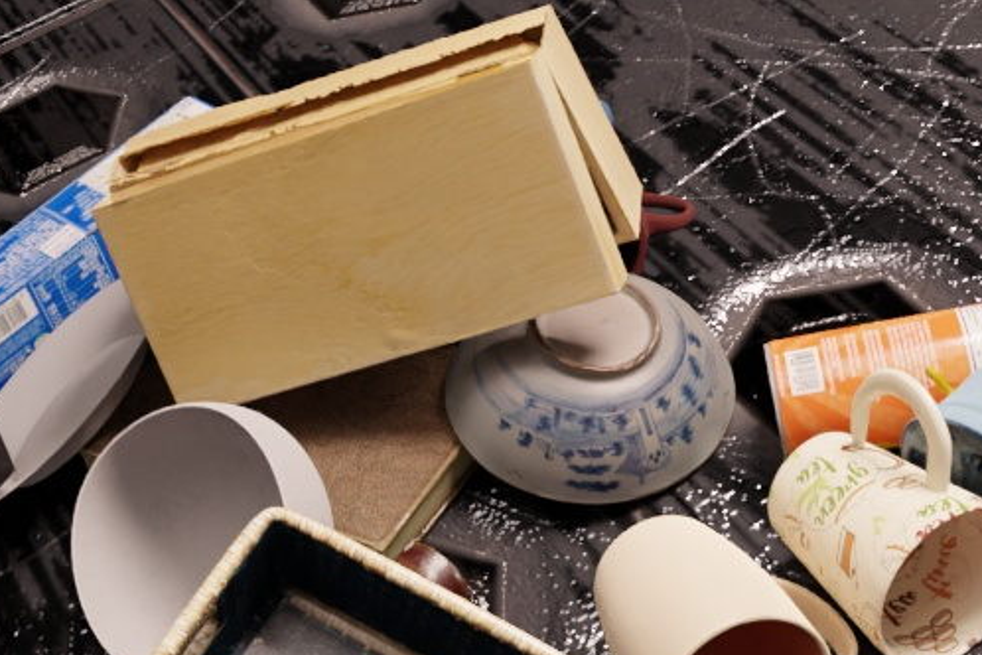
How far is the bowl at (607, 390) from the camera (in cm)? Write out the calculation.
Opposite edges: (466, 450), (724, 348)
Actual span ~ 14.1 cm
Span in the image = sqrt((724 - 466)**2 + (450 - 348)**2) = 277 px
Focal length ~ 1810 px
Distance from the camera = focal length * actual span / span in the image = 1810 * 14.1 / 277 = 92.1 cm
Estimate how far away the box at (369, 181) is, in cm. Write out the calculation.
Opposite edges: (126, 291), (619, 135)
Actual span ~ 26.0 cm
Span in the image = sqrt((619 - 126)**2 + (291 - 135)**2) = 517 px
Distance from the camera = focal length * actual span / span in the image = 1810 * 26.0 / 517 = 91.0 cm
